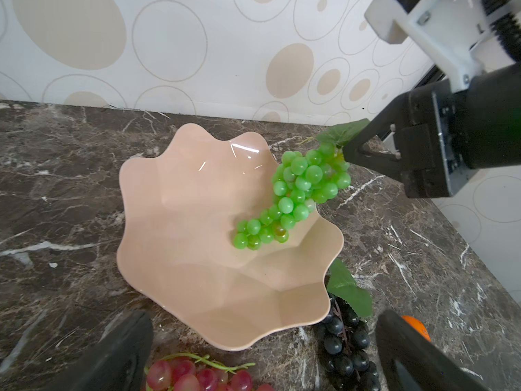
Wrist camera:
Query: If the robot's other arm moved the bowl at column 186, row 244 into line with this gripper, toward which side of the image would it move it?
A) right
B) left
Result: A
Query: Getting the green grapes to the bowl at column 186, row 244 means moving it which way on screen, right or left?
A) left
B) right
Result: A
